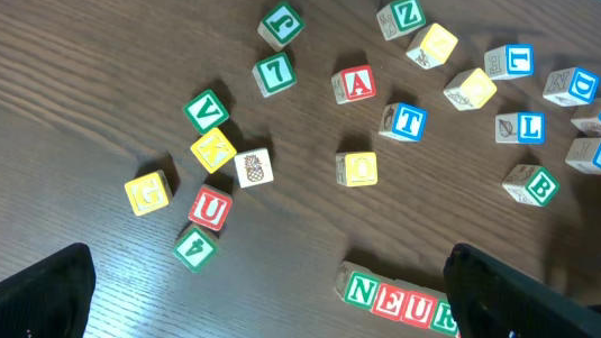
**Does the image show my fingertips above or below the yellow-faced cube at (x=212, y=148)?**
below

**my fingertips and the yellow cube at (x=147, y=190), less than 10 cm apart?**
no

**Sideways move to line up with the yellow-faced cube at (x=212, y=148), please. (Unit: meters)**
0.05 m to the left

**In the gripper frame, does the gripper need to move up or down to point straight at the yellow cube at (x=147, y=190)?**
down

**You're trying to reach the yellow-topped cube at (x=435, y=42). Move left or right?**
right

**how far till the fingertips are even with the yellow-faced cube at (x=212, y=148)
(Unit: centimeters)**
~21 cm

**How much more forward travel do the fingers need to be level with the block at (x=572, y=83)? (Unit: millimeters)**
~284 mm

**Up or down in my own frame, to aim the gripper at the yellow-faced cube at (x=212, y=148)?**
down

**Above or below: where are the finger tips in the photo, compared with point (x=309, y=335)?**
above

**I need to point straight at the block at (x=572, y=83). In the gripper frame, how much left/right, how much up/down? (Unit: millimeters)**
311 mm to the right / 41 mm down

